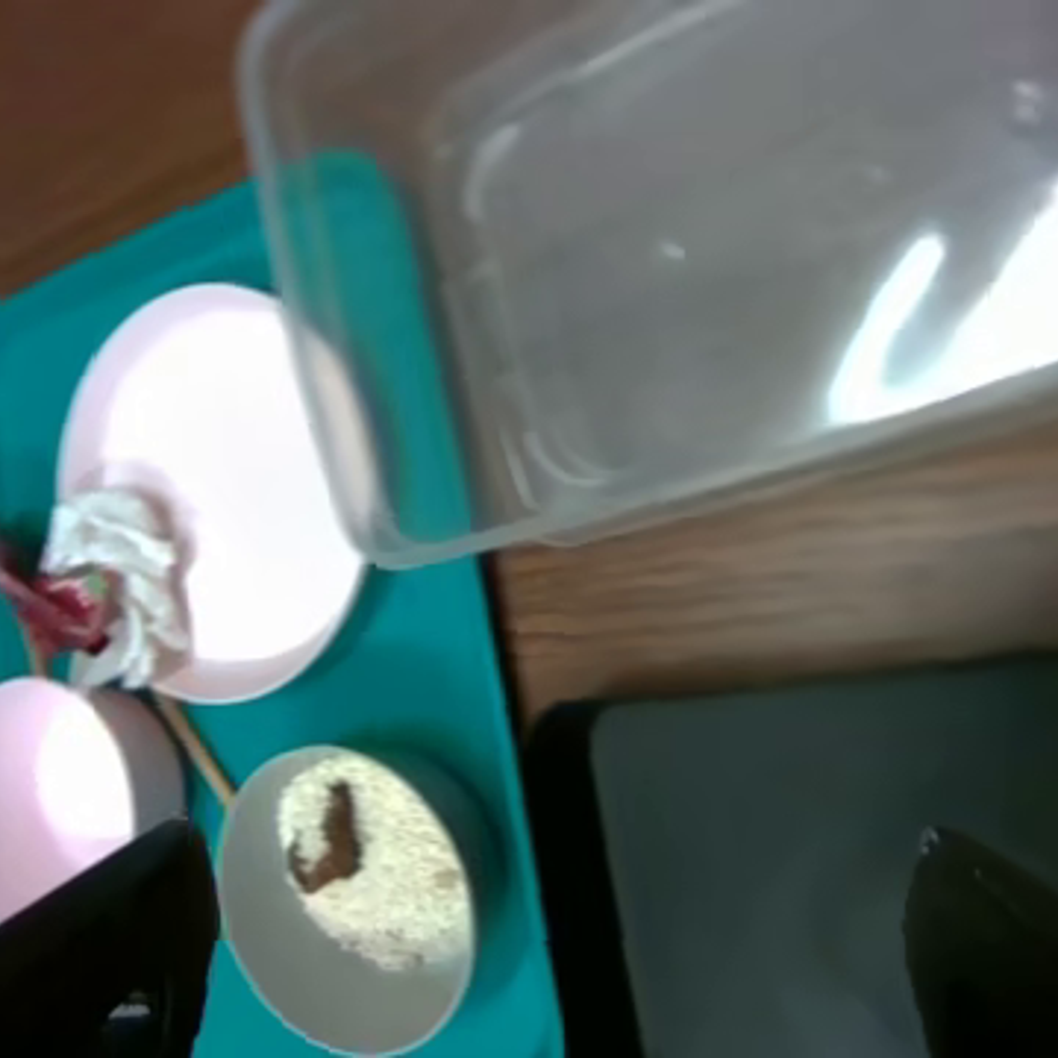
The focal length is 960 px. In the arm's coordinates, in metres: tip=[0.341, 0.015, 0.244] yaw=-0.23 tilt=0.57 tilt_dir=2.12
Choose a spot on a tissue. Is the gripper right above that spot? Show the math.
Tissue: at (116, 559)
Going straight down, the gripper lands at: (862, 605)
Gap right in the picture ≈ -0.320 m
Gap up in the picture ≈ 0.004 m
Picture right, in the arm's axes = (cos(yaw), sin(yaw)) = (cos(-0.23), sin(-0.23)) = (0.974, -0.228)
Picture up, in the arm's axes = (-sin(yaw), cos(yaw)) = (0.228, 0.974)
Move = gap right * picture right + gap up * picture up = -0.320 * (0.974, -0.228) + 0.004 * (0.228, 0.974) = (-0.311, 0.077) m
Goal = tip + move = (0.341, 0.015) + (-0.311, 0.077) = (0.030, 0.092) m
Distance to move = sqrt((-0.311)^2 + 0.077^2) = 0.320 m
Lined up (within 0.02 m)? 0.320 >= 0.02, so no
